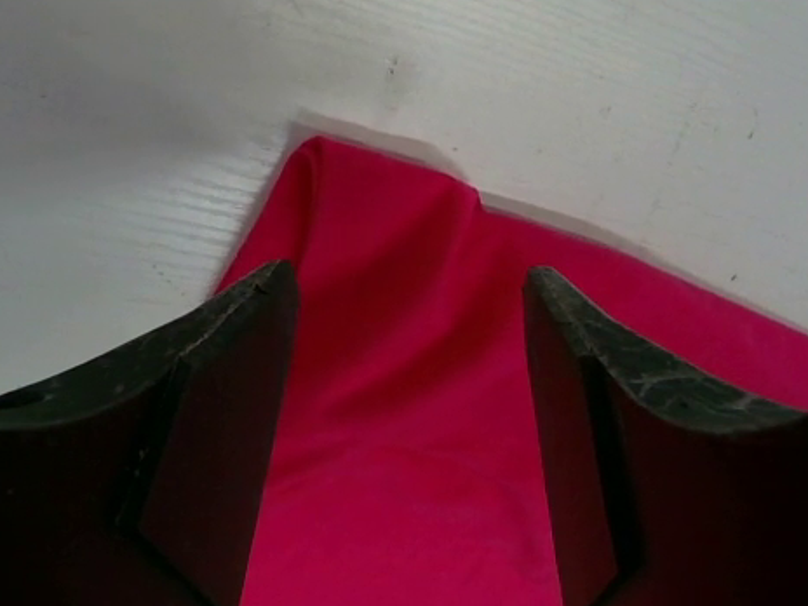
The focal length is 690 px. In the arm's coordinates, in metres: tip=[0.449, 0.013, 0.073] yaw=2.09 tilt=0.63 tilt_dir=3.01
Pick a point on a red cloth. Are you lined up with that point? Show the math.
Red cloth: at (403, 505)
Where the gripper would land if it went straight down: (342, 202)
Gap right in the picture ≈ 0.018 m
Gap up in the picture ≈ -0.127 m
Picture right, in the arm's axes = (cos(yaw), sin(yaw)) = (cos(2.09), sin(2.09)) = (-0.496, 0.868)
Picture up, in the arm's axes = (-sin(yaw), cos(yaw)) = (-0.868, -0.496)
Move = gap right · picture right + gap up · picture up = 0.018 · (-0.496, 0.868) + (-0.127) · (-0.868, -0.496) = (0.101, 0.079) m
Target = tip + move = (0.449, 0.013) + (0.101, 0.079) = (0.550, 0.092) m
Distance to move = √(0.101² + 0.079²) = 0.128 m
Lined up (within 0.02 m)? 0.128 ≥ 0.02, so no
